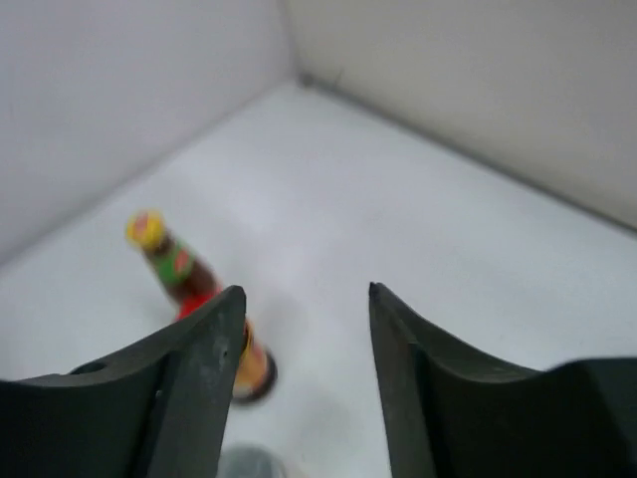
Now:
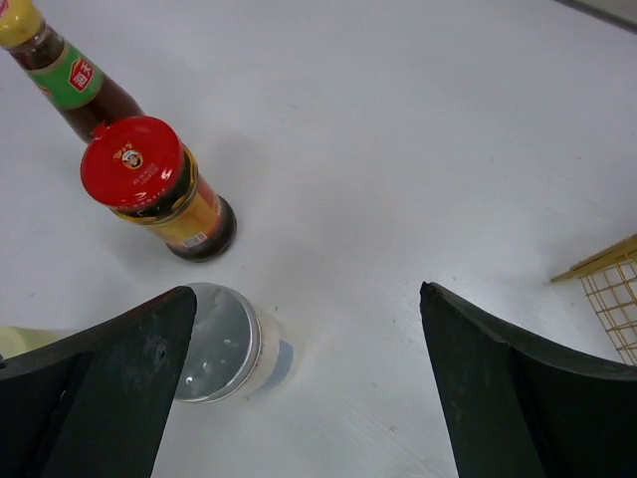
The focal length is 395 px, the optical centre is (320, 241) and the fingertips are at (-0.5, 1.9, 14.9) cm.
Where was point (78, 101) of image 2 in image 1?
[177, 281]
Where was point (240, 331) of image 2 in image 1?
out of view
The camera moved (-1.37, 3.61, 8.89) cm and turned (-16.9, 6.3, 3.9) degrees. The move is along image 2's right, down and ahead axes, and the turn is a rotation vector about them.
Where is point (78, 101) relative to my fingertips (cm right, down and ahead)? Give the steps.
In image 1: (177, 281)
Lens distortion: small
Without the rotation = (177, 281) rotated by (16.9, -6.3, -3.9) degrees = (123, 174)
Shift in y = 174 − 101 = 73 px
Pixels from centre = 174 − 241 = -67 px
Depth = (focal length × move down − pixels from centre × move ahead) / shift = (395 × 3.61 − (-67) × 8.89) / 73 = (1425.95 − (-595.63)) / 73 = 2021.58 / 73 = 27.7 cm
Right of the camera ≈ -17.2 cm
Down from the camera ≈ -10.1 cm
Offset = (right, down, depth) − fingertips = (-17.2, -10.1, 27.7) − (-0.5, 1.9, 14.9) = (-16.7, -12.0, 12.8) cm
If I closed now, would that point be between the fingertips? no
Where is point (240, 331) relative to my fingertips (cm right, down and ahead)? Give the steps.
In image 1: out of view, so can't triangulate
Depth by eye ≈ 19.9 cm
Right of the camera = (x − centre x) × depth / focal length = (240 − 320) × 19.9 / 395 = -4.0 cm
Down from the camera = (y − centre y) × depth / focal length = (331 − 241) × 19.9 / 395 = 4.5 cm
Offset = (right, down, depth) − fingertips = (-4.0, 4.5, 19.9) − (-0.5, 1.9, 14.9) = (-3.5, 2.6, 5.0) cm
If I closed now, would that point be between the fingertips? no
